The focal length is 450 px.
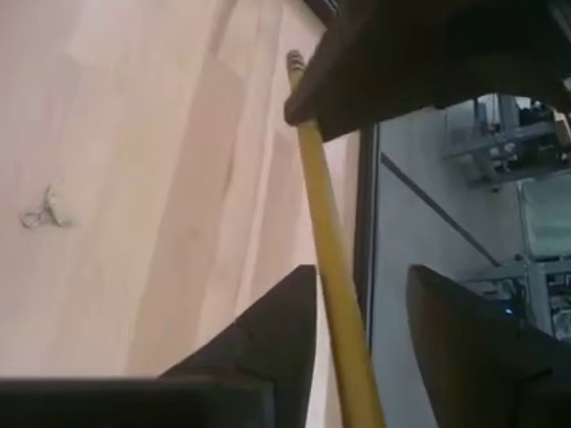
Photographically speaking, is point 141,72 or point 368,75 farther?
point 141,72

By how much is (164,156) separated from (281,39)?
0.691 ft

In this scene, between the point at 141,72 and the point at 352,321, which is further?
the point at 141,72

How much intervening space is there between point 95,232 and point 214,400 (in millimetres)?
259

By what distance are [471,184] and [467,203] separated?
258 millimetres

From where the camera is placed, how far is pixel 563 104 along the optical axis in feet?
0.398

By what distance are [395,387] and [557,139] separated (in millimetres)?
2049

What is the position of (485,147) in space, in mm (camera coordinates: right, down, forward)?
(1397, -461, 3067)

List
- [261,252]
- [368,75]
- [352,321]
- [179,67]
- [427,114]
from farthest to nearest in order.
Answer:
1. [427,114]
2. [261,252]
3. [179,67]
4. [368,75]
5. [352,321]

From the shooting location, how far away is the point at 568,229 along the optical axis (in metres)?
3.982

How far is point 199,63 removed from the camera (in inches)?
14.43

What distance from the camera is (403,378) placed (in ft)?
7.290

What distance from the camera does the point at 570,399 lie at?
46 mm

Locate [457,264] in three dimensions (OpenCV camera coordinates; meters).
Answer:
(1.180, 0.346, 3.030)

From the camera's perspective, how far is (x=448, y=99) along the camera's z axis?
0.425 ft

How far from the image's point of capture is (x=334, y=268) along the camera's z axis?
0.109m

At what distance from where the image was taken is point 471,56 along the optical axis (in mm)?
119

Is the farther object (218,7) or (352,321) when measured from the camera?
(218,7)

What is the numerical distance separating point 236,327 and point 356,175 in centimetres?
47.8

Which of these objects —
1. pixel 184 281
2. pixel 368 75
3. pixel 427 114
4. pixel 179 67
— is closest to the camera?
pixel 368 75

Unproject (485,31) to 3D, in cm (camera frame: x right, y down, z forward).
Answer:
(5.2, -4.7, 11.3)

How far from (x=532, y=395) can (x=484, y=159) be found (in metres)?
3.604

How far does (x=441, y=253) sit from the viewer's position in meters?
2.842
